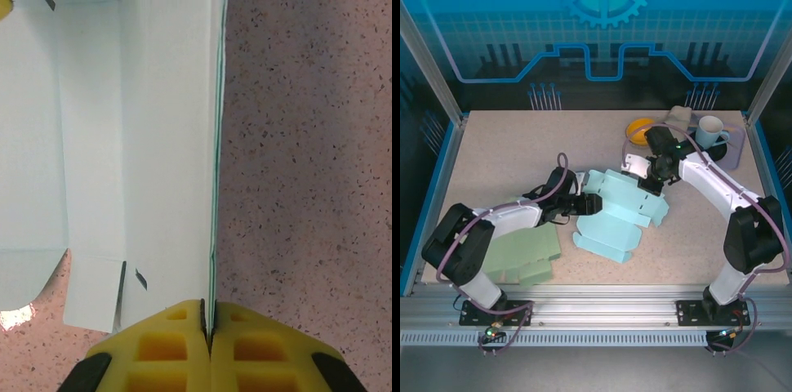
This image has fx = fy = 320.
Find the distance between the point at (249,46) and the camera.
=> About 21.6 centimetres.
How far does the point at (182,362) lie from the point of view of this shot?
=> About 5.9 centimetres.
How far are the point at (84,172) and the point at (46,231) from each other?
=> About 4.5 centimetres.
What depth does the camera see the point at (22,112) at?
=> About 19.3 centimetres.
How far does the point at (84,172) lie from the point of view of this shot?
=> About 20.4 centimetres.
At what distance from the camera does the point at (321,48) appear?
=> About 22.2 centimetres.
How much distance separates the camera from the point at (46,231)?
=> About 20.6 centimetres.
